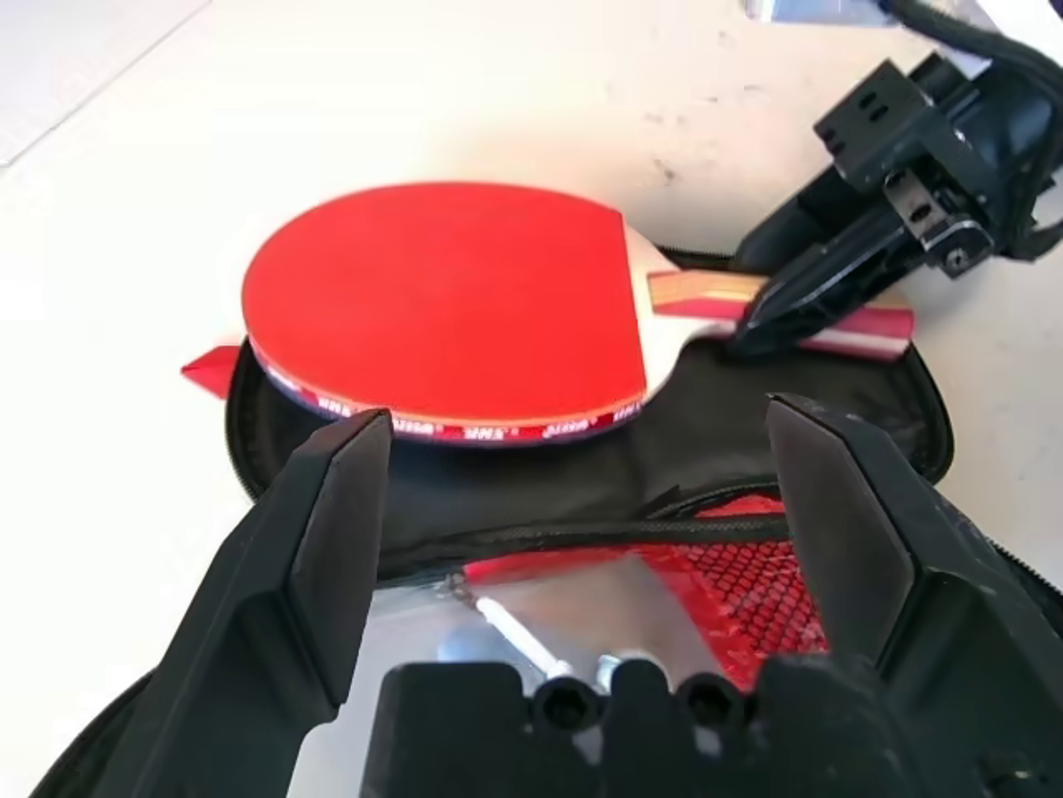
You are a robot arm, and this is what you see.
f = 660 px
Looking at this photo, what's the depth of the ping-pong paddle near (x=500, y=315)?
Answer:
approx. 0.24 m
